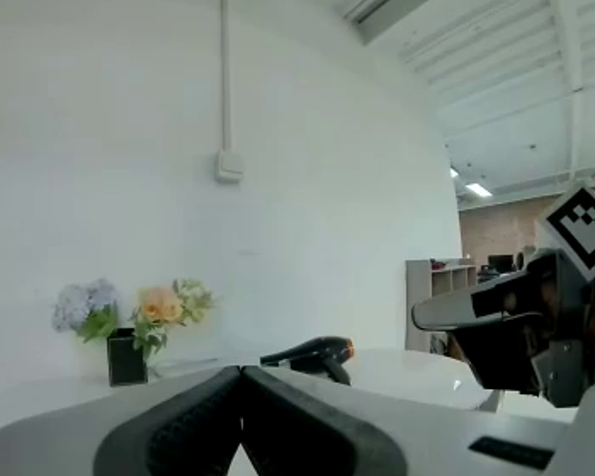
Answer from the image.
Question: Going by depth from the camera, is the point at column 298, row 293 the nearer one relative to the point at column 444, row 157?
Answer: yes

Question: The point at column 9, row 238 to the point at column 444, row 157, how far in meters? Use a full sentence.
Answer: A straight line from the point at column 9, row 238 to the point at column 444, row 157 would be 2.62 m long.

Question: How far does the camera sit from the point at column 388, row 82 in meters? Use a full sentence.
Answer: From the look of it, the point at column 388, row 82 is 1.63 m from the camera.

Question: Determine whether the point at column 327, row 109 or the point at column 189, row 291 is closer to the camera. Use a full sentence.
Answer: The nearer to the camera, of the point at column 327, row 109 and the point at column 189, row 291, is the point at column 189, row 291.

